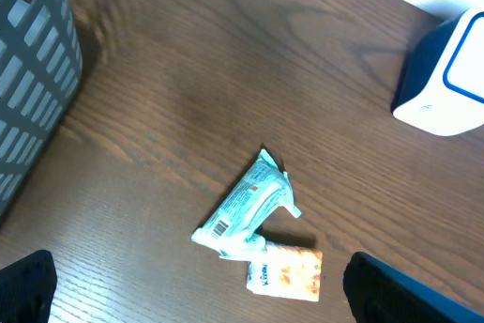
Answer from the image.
Q1. how far r the fingers from the packet @ x=262, y=192
Measure in centimetres. A rough figure will do. Number only.
A1. 23

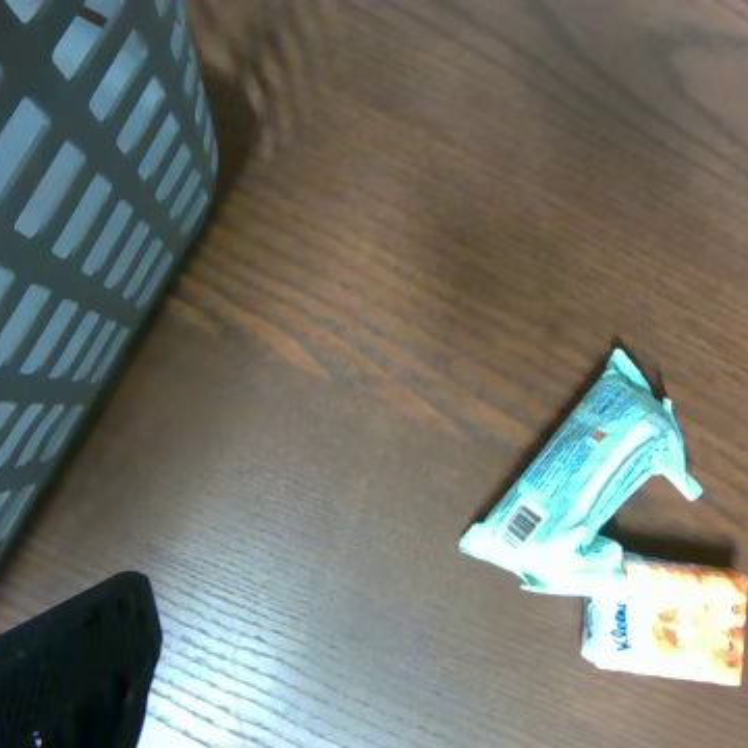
Q2. how far r the fingers from the packet @ x=665, y=630
Measure in centimetres. A rough figure will do. Number only.
A2. 26

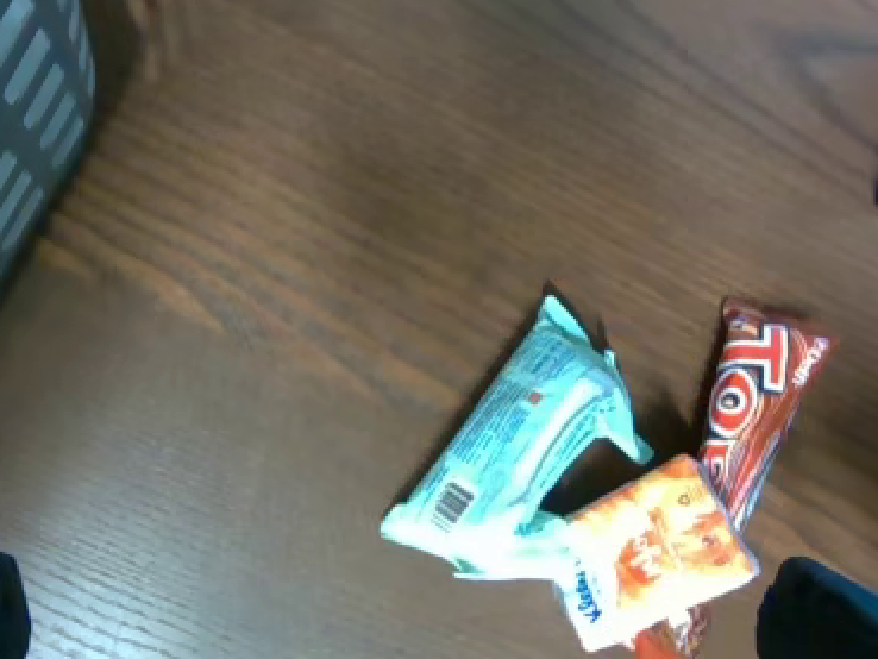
Q3. how far r the fingers from the packet @ x=555, y=405
Measure in centimetres. A rough figure will do. Number only.
A3. 23

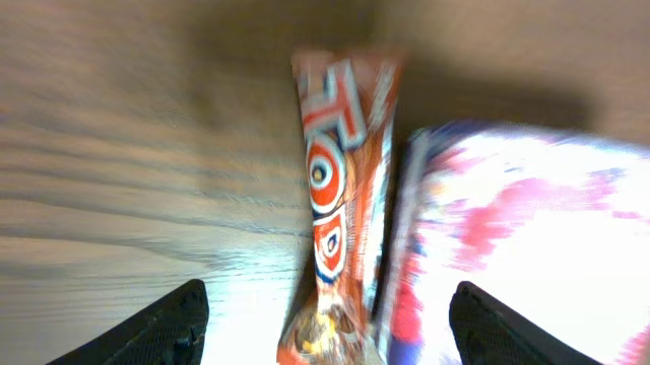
Q4. how far r the fingers from the packet @ x=346, y=81
Measure in centimetres. A rough figure will do. Number only.
A4. 8

